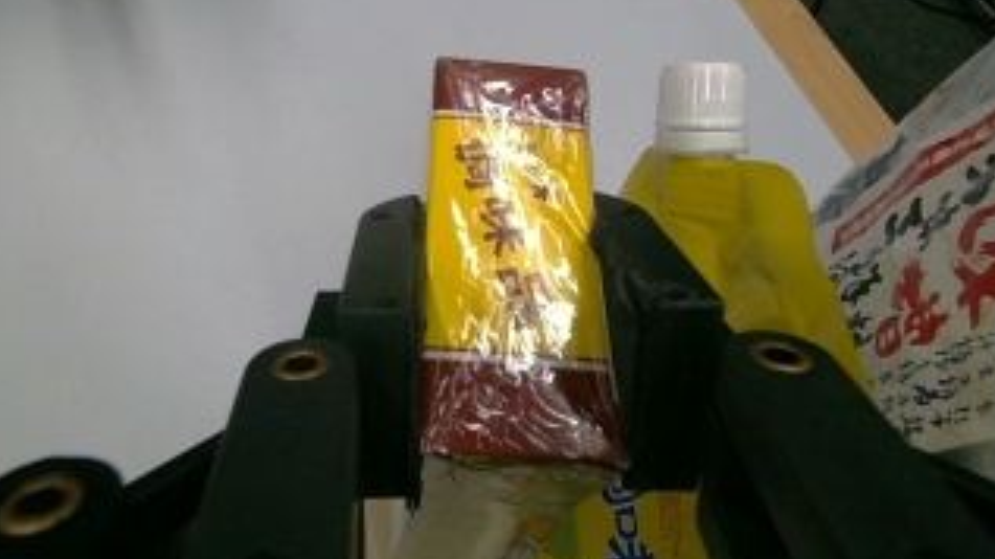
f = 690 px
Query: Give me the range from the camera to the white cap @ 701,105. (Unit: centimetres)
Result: 15.2 cm.
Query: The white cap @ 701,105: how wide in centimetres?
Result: 1.7 cm.
